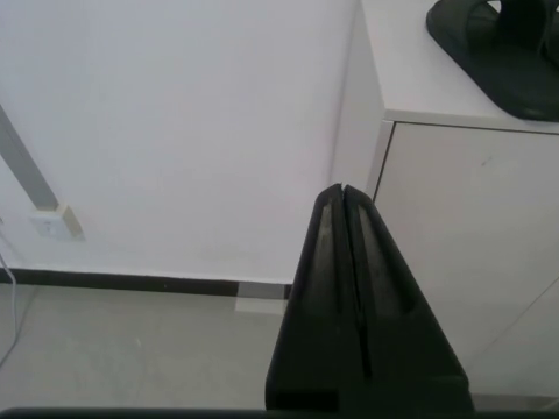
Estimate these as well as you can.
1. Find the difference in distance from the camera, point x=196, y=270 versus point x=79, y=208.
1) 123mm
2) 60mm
1
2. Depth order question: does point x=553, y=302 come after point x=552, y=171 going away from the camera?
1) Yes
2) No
1
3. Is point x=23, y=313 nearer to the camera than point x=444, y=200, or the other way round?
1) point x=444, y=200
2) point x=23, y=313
1
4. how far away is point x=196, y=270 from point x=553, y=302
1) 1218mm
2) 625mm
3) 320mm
2
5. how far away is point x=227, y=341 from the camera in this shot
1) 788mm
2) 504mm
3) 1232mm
1
